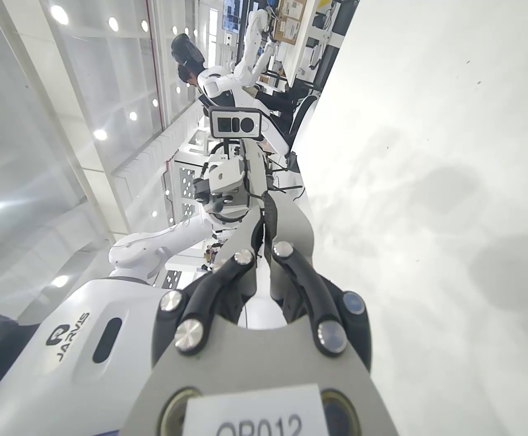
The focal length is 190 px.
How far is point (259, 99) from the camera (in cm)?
183.6
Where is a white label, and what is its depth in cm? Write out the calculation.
Position in the image: (294, 411)
Edge pixels: (186, 410), (323, 410)
Size in the image = 323 - 186 = 137 px
Real size ≈ 3.2 cm
Distance from the camera = focal length × real size / size in the image = 190 × 3.2 / 137 = 4.4 cm
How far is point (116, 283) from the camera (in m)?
0.416
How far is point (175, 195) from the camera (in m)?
5.814
